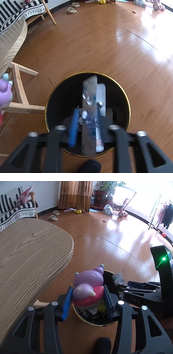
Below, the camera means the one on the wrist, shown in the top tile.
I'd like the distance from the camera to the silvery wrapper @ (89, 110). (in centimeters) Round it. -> 10
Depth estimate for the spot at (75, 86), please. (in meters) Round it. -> 0.32
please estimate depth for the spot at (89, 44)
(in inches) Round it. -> 26
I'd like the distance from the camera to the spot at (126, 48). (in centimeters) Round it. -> 58
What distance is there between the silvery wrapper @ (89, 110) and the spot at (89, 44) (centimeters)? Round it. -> 68
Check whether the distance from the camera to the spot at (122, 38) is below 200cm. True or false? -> true
